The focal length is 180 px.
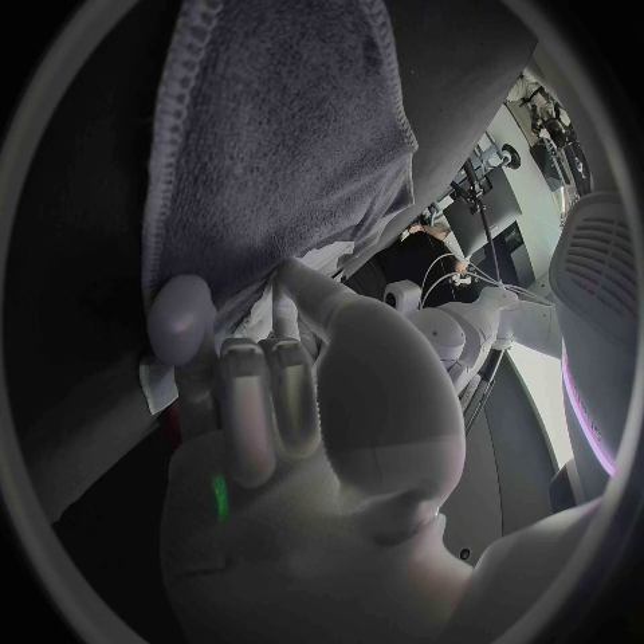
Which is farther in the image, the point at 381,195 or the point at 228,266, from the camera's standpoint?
the point at 381,195

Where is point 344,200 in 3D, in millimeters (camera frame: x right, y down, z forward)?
(17, -58, 98)

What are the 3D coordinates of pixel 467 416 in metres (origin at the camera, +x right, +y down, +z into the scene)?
(0.652, 0.328, 0.579)

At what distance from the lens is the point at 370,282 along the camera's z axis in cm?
199.5

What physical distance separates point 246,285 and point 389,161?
0.101 m

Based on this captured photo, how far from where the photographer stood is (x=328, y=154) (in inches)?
2.40

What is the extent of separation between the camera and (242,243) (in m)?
0.072

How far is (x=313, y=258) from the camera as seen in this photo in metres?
0.158

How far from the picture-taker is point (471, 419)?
552mm

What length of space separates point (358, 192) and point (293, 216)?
0.048 m

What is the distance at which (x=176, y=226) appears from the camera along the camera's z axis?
1.60 inches

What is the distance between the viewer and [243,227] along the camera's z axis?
6.5 centimetres

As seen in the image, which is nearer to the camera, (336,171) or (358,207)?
(336,171)

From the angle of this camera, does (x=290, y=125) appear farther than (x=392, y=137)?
No

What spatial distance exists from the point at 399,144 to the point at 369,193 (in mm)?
40

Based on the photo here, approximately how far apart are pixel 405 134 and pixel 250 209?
0.273 ft

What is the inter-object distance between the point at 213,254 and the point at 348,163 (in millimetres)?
68

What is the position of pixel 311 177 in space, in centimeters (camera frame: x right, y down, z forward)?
(-0.2, -4.9, 6.8)

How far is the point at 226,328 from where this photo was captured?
142 millimetres

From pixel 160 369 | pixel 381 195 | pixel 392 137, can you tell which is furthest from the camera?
pixel 381 195

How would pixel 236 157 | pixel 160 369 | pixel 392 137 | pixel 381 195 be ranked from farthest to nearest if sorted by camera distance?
pixel 381 195 > pixel 160 369 > pixel 392 137 > pixel 236 157

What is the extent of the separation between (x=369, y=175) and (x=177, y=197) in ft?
0.308

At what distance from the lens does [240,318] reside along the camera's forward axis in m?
0.154
